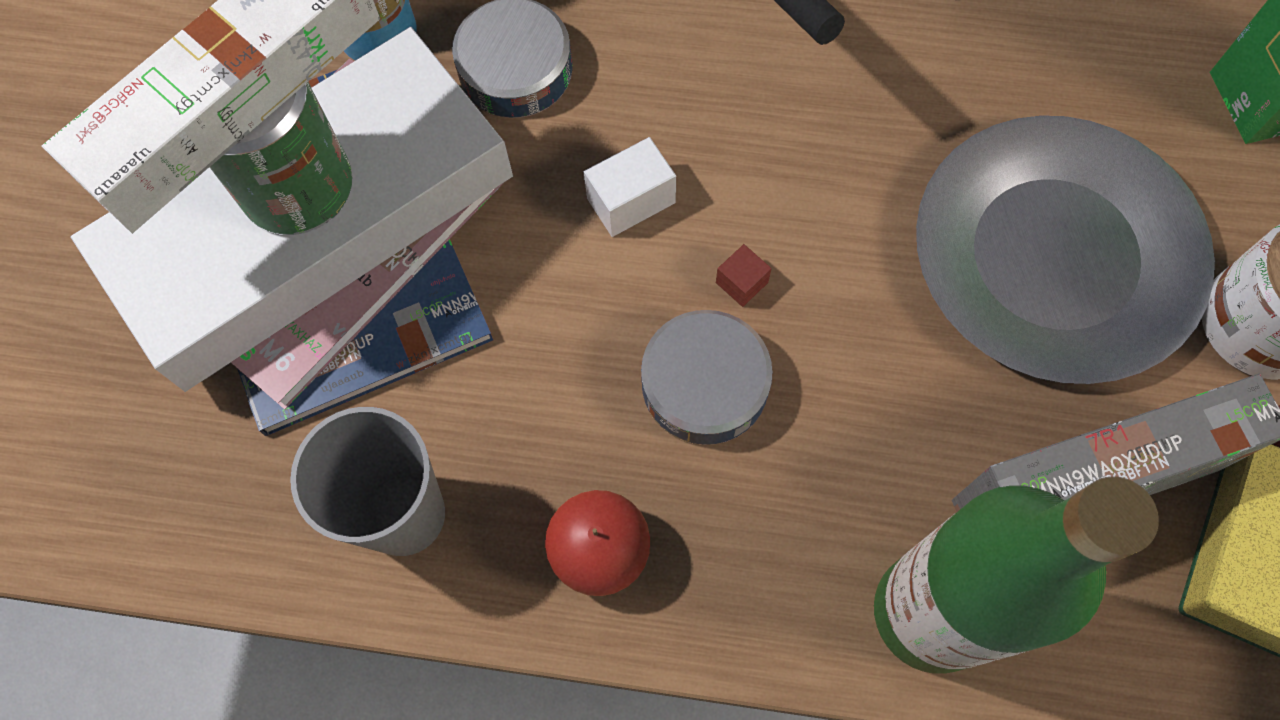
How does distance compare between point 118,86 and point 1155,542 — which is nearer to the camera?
point 118,86

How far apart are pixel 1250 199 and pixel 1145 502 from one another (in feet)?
1.56

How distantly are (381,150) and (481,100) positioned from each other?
109mm

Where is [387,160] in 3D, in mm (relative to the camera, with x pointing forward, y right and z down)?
(735, -164, -130)

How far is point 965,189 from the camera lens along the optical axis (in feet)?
2.61

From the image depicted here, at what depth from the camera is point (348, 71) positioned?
0.76 metres

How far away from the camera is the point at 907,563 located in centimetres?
62.9

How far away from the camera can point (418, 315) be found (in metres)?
0.77

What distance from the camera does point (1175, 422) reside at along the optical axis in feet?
2.14

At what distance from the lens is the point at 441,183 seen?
731mm

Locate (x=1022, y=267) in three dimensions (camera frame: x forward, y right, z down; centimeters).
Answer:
(78.3, 26.5, -6.4)

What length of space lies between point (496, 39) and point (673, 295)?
22.7cm

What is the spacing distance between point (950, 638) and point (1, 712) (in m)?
1.29

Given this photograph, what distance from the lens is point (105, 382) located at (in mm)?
770

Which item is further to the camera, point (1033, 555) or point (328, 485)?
point (328, 485)

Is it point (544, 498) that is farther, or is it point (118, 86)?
point (544, 498)

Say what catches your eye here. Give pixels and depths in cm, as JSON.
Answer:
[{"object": "box", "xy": [264, 280], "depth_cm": 70.8}, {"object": "can", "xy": [706, 377], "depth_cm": 72.7}]

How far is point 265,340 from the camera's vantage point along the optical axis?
74.7 cm
